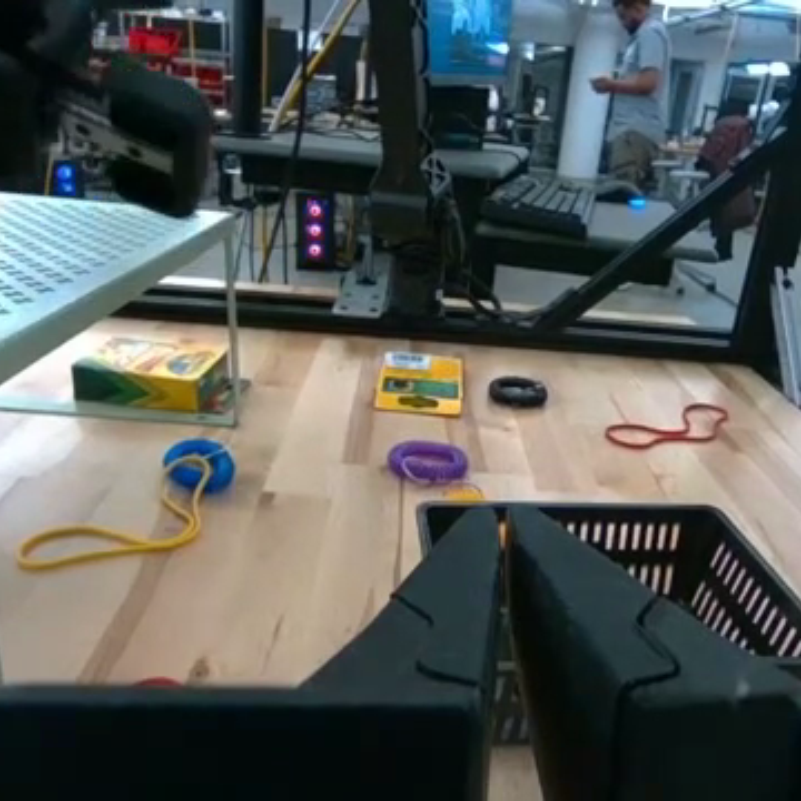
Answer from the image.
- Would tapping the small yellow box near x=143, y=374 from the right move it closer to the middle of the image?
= no
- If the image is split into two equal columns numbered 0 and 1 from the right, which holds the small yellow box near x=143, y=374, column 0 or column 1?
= column 1
